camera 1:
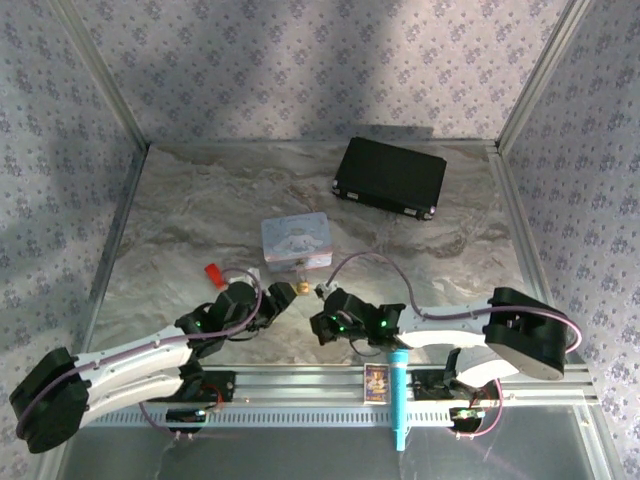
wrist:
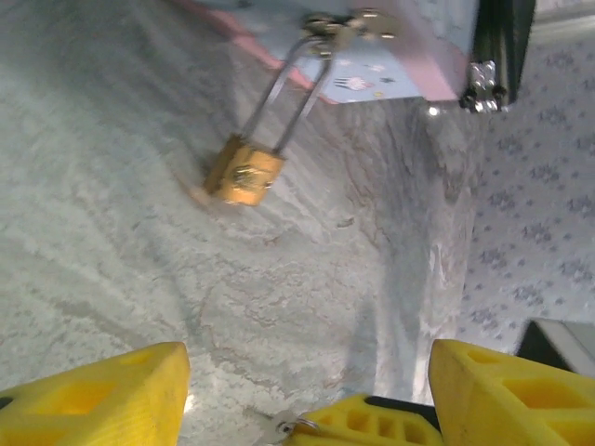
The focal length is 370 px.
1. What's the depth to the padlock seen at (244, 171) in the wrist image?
5.7 inches
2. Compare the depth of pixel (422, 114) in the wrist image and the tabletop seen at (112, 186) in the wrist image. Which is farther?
pixel (422, 114) in the wrist image
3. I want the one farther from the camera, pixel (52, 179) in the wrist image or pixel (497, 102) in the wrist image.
pixel (497, 102) in the wrist image
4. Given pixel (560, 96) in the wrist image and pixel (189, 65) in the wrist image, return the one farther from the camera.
pixel (560, 96) in the wrist image
